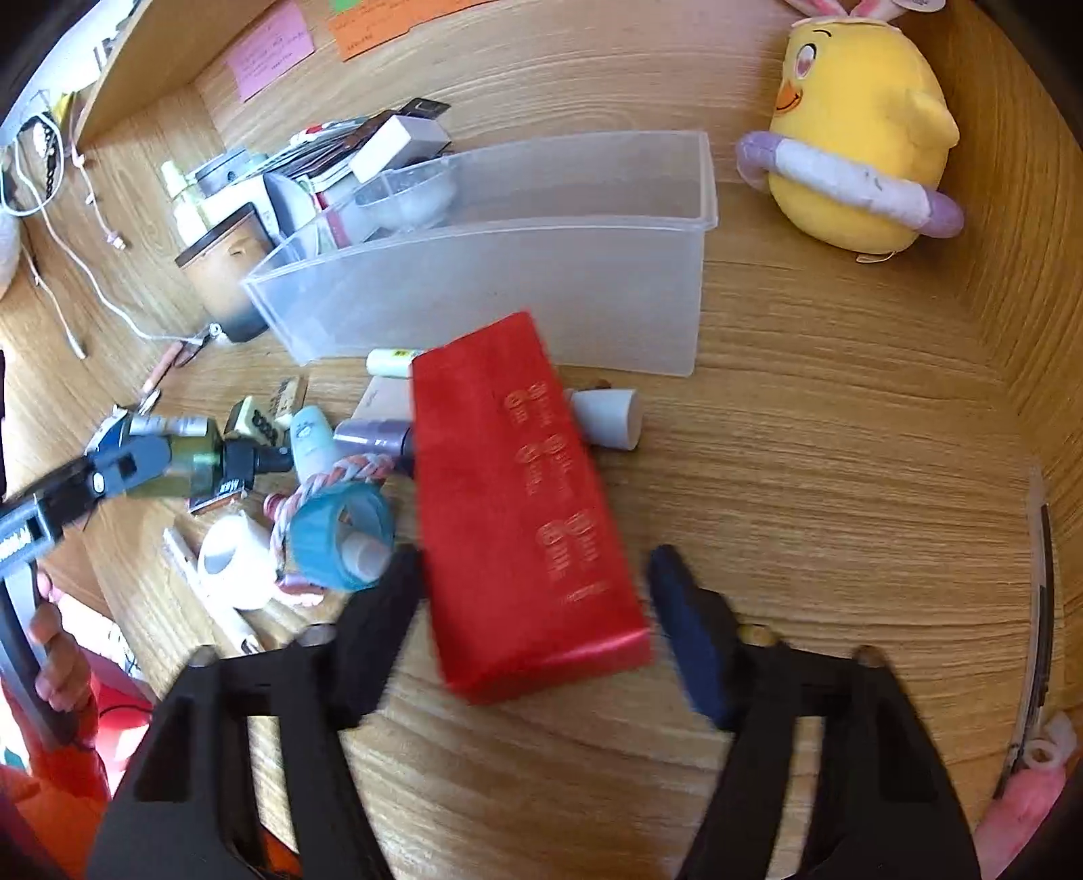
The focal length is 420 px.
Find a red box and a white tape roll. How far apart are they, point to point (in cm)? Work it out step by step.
Red box: pixel (520, 514), depth ~ 11.3 cm
White tape roll: pixel (234, 561), depth ~ 13.4 cm
Gap in the image plane ~ 12.2 cm
Depth gap = 13.4 - 11.3 = 2.1 cm
Distance = sqrt(gap in the image plane**2 + depth gap**2) = sqrt(12.2**2 + 2.1**2) = 12.4 cm
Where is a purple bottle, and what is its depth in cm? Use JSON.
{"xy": [376, 436], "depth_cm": 16.3}
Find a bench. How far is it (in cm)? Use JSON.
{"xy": [811, 474], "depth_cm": 12.9}
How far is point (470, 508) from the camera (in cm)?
11.8
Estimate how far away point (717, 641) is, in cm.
7.2
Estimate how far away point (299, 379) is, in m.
0.235
